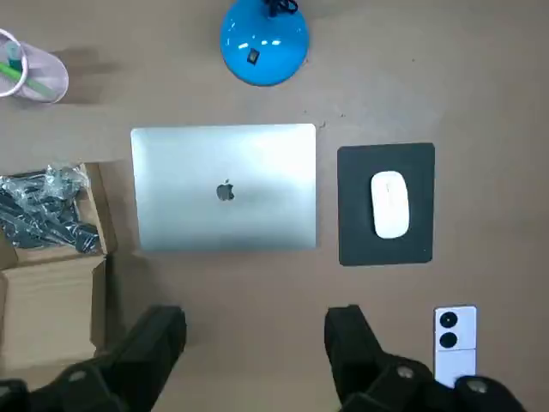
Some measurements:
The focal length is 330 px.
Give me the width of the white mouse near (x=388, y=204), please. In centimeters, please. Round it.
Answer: 6 cm
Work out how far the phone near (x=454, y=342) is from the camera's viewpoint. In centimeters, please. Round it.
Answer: 60 cm
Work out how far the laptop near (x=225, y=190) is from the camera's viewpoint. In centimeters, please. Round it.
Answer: 56 cm
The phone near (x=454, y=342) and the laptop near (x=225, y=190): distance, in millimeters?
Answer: 497 mm
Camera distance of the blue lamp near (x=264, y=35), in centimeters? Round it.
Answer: 52 cm
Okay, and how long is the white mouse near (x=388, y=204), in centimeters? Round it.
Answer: 11 cm
